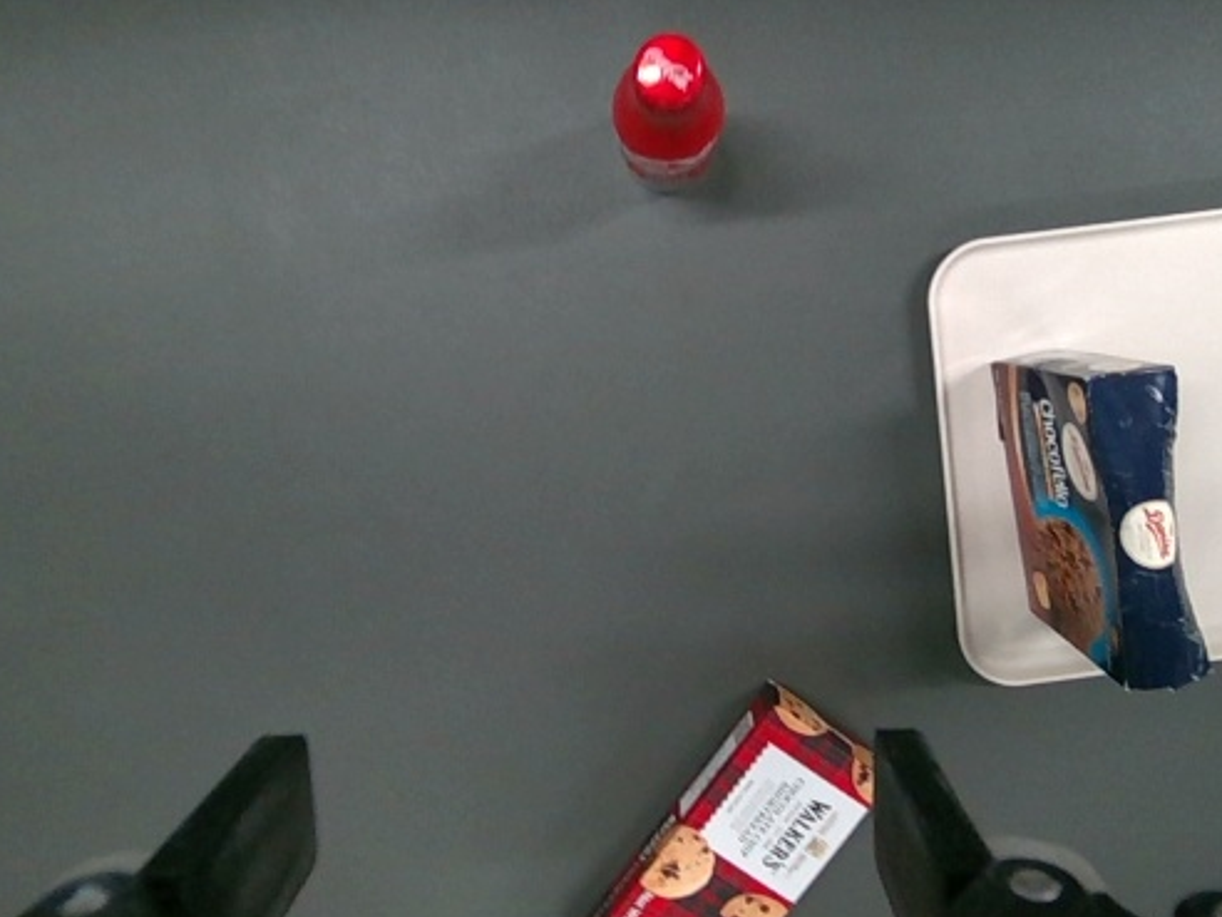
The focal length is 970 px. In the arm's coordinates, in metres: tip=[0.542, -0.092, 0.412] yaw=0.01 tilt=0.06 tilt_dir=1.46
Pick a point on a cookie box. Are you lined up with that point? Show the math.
Cookie box: pixel (1104, 518)
Where the gripper would land: (623, 456)
Offset right in the image ≈ 0.188 m
Offset up in the image ≈ -0.008 m
Image right, in the arm's axes = (cos(yaw), sin(yaw)) = (cos(0.01), sin(0.01)) = (1.000, 0.010)
Image up, in the arm's axes = (-sin(yaw), cos(yaw)) = (-0.010, 1.000)
Move = offset right × image right + offset up × image up = 0.188 × (1.000, 0.010) + (-0.008) × (-0.010, 1.000) = (0.188, -0.006) m
New position = tip + move = (0.542, -0.092) + (0.188, -0.006) = (0.730, -0.098) m
Length of the move = √(0.188² + (-0.006)²) = 0.188 m
Lined up (within 0.02 m)? 0.188 ≥ 0.02, so no
